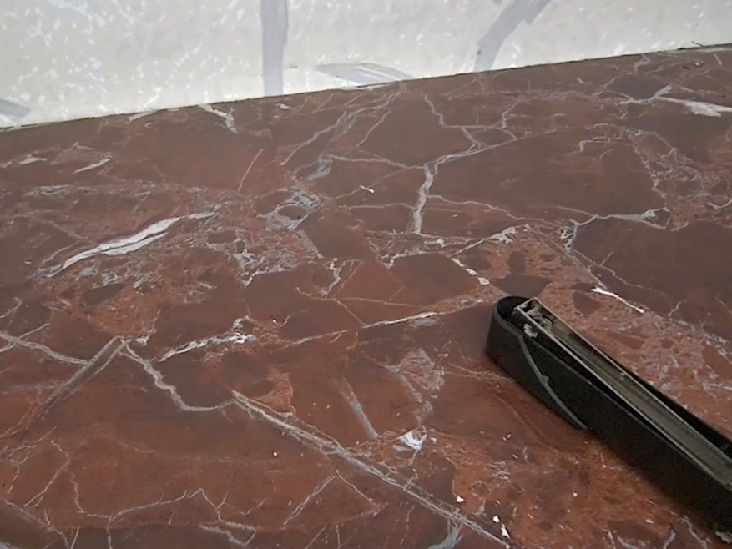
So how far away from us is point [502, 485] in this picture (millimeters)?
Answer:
approximately 265 millimeters
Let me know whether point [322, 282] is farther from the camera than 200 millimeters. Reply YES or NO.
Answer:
YES
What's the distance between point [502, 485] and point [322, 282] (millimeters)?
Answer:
approximately 149 millimeters
